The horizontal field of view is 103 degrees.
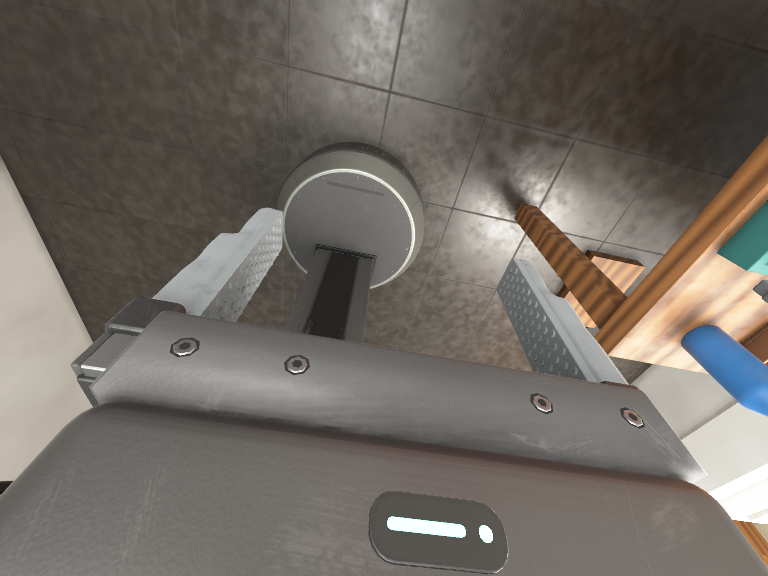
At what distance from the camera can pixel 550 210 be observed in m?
1.289

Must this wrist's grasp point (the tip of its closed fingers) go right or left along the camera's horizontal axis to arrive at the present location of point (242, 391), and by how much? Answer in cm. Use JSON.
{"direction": "left", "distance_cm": 3.1}

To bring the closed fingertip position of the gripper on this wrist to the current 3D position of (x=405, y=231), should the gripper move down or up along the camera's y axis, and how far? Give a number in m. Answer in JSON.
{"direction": "up", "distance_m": 0.183}

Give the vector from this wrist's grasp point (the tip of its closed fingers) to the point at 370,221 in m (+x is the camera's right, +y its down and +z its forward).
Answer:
(-0.053, -0.214, 0.922)

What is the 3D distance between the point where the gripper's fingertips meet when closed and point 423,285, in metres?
1.396

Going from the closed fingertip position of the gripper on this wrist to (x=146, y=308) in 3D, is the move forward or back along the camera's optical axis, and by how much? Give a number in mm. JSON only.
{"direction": "back", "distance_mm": 77}

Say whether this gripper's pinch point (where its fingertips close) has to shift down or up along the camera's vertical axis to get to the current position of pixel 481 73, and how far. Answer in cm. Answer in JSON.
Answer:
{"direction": "up", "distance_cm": 69.6}

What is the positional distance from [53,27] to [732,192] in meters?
1.849

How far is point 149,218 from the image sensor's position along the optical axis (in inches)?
54.05

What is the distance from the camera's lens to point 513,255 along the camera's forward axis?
4.656 feet

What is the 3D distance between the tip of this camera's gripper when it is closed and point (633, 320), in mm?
733

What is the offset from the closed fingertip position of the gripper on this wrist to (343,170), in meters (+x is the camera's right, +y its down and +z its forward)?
(-0.135, -0.355, 0.825)

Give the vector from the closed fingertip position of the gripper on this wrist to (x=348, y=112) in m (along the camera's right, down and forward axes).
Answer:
(-0.134, -0.612, 0.953)

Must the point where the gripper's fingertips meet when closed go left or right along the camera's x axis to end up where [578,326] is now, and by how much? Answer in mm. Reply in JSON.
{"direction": "right", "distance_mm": 65}

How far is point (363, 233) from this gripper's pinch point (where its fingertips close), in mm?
969

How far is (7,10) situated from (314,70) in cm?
96.7

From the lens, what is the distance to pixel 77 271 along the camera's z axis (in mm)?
1557

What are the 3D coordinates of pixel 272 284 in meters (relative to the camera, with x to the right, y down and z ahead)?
(-0.566, -0.018, 1.563)

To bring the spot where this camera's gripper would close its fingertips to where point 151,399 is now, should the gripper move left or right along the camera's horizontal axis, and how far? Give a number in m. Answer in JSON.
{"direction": "left", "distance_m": 0.044}

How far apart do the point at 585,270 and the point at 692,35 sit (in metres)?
0.836
